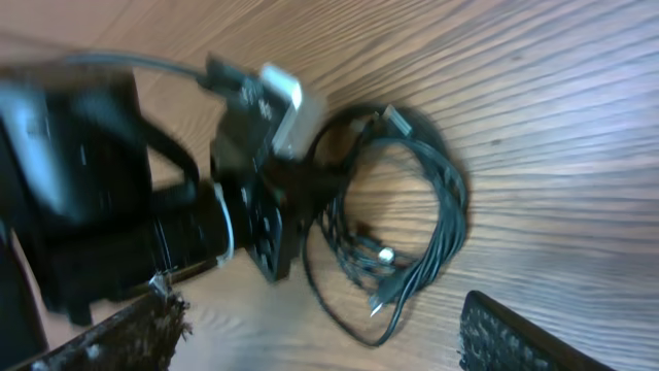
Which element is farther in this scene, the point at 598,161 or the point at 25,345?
the point at 598,161

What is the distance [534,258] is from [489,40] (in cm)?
14.6

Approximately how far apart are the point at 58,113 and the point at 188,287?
1.499ft

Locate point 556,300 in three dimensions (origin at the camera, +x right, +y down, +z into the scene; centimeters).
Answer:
(14.3, 7.3, 20.6)

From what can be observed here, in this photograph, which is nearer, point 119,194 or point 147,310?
point 147,310

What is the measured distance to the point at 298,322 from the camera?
14.27 inches

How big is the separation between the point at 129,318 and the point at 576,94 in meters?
0.239

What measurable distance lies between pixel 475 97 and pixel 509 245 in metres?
0.103

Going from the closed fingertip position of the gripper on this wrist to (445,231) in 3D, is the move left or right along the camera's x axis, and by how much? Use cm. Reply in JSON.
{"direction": "right", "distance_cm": 8.6}

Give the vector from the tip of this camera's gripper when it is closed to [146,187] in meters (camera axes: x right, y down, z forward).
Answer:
(-0.088, -0.033, 0.068)

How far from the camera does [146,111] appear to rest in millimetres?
595

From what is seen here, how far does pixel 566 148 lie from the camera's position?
19.8cm

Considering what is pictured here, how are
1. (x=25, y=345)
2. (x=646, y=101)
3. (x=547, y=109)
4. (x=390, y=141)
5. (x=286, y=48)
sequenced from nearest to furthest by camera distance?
(x=25, y=345)
(x=646, y=101)
(x=547, y=109)
(x=390, y=141)
(x=286, y=48)

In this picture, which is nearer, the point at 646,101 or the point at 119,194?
the point at 119,194

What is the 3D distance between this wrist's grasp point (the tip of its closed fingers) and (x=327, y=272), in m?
0.241

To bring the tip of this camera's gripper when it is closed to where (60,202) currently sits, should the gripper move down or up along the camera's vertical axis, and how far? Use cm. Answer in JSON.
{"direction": "up", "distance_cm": 2.7}

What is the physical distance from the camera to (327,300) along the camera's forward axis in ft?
1.089

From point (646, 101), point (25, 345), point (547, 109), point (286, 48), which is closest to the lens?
point (25, 345)

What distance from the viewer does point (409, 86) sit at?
0.860 ft

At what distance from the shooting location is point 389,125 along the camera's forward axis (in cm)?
27.0

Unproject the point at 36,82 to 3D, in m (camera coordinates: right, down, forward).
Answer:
(-0.110, -0.038, 0.126)

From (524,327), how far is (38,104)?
168mm

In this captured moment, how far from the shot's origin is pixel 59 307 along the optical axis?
0.157m

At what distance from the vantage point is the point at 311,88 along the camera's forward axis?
33.0 centimetres

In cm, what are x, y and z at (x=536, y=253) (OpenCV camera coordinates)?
(13.4, 4.4, 21.1)

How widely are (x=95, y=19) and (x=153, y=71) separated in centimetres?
24.8

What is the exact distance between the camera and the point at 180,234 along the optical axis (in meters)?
0.184
